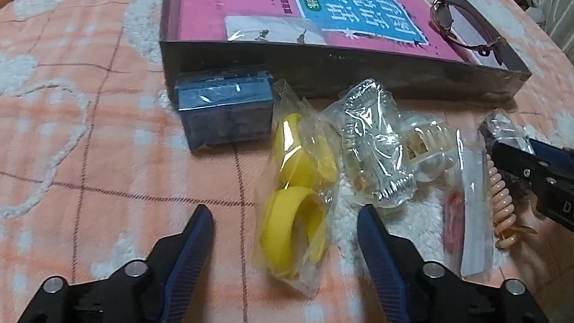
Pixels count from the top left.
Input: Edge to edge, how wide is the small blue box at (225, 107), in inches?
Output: Maybe 1.6 in.
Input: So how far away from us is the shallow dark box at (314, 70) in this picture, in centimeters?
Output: Depth: 15.0 cm.
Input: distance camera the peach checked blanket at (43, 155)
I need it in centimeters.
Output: It's roughly 11.4 cm from the lens.
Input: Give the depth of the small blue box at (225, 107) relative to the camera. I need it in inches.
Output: That's 4.8 in.
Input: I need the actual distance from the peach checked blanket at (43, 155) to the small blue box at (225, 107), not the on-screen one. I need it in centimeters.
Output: It's about 10.0 cm.
